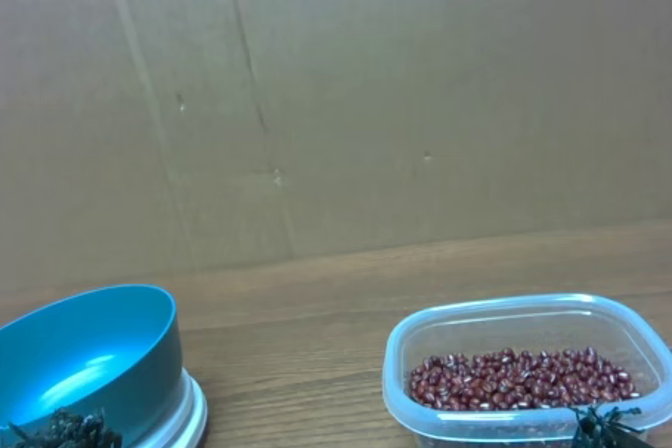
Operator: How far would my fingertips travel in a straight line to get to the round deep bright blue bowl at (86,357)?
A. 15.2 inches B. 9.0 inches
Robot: A
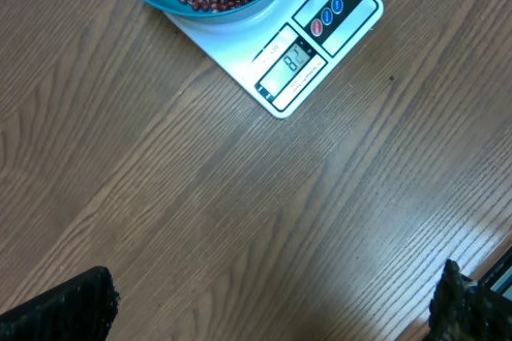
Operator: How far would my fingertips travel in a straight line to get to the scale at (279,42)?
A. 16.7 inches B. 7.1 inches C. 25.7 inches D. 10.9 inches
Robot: D
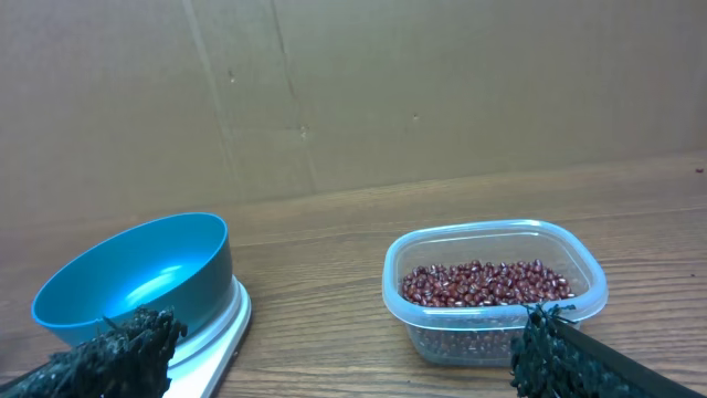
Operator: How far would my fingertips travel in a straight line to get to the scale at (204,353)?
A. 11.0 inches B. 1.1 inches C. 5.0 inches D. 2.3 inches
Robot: A
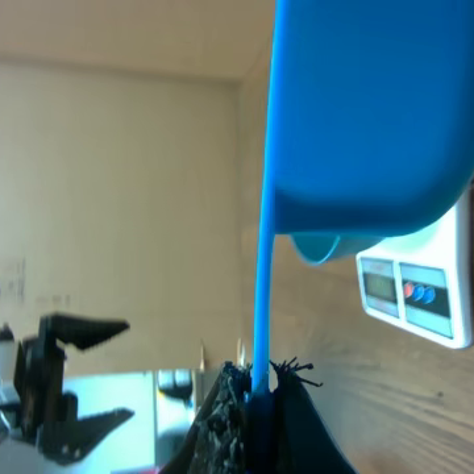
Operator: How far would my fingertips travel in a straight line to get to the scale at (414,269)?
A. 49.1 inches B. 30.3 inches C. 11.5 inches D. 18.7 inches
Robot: C
